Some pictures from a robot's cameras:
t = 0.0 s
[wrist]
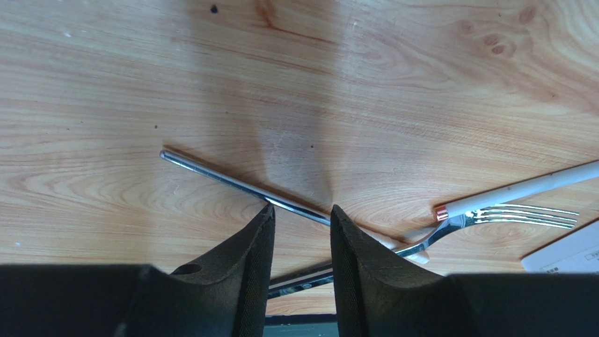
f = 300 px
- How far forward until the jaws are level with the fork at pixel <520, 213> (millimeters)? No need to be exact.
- 22 mm
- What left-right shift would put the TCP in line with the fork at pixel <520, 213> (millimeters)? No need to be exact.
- 138 mm to the right
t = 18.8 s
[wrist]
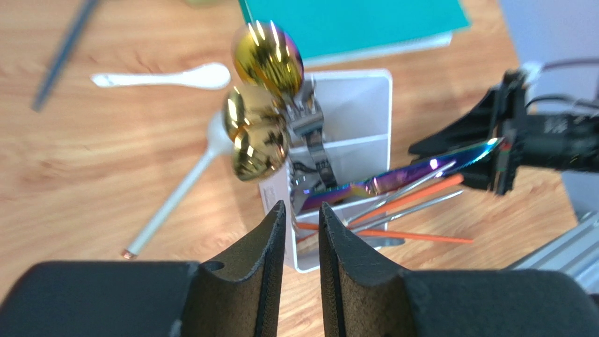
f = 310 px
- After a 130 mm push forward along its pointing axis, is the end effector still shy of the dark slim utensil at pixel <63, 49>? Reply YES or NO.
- YES
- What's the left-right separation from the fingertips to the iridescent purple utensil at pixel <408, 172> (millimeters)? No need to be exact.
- 90 mm to the right
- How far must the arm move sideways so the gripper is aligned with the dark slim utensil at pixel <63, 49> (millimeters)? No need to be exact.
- 229 mm to the left
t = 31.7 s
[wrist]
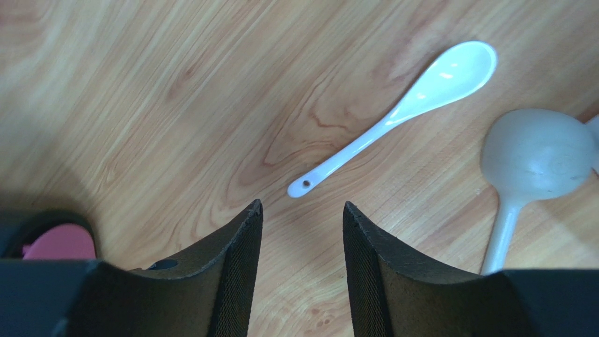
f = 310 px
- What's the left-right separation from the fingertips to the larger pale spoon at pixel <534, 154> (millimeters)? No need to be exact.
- 109 mm to the right
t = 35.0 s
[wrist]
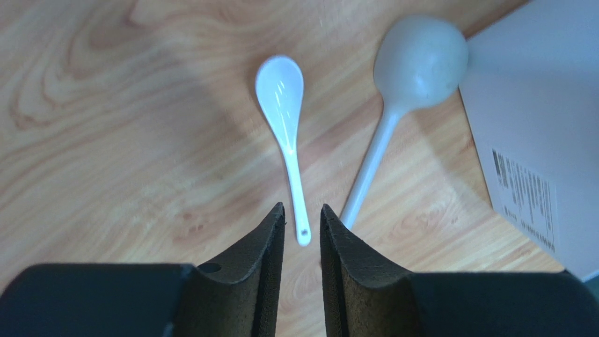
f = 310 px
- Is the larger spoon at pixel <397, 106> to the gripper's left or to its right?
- right
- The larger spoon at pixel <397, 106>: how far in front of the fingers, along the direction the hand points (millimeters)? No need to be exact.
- 57 mm
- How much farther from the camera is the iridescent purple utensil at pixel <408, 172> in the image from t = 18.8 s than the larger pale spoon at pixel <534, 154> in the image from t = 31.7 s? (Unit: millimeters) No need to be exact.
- 120 mm
